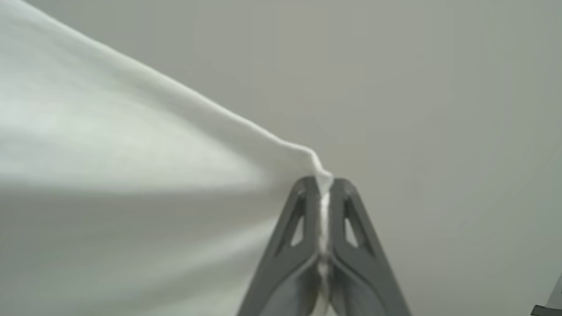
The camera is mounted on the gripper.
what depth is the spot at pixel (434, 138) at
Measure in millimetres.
549 mm.
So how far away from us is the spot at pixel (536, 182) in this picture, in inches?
21.3 in.
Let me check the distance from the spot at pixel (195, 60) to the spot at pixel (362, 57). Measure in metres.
0.219 m.
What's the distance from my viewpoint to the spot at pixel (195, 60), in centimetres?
57.9 cm.
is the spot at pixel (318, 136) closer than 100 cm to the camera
Yes.
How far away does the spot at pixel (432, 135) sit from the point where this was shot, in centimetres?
54.9 cm.
